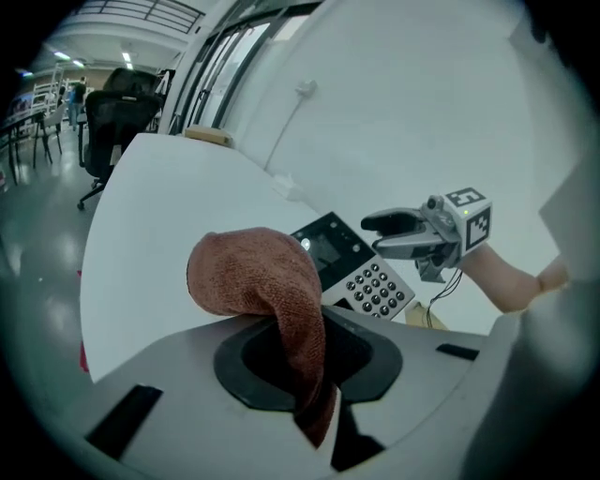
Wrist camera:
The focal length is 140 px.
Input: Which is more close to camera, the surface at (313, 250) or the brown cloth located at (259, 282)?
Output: The brown cloth located at (259, 282).
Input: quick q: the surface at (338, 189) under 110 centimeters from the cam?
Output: Yes.
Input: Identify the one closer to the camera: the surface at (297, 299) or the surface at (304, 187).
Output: The surface at (297, 299).
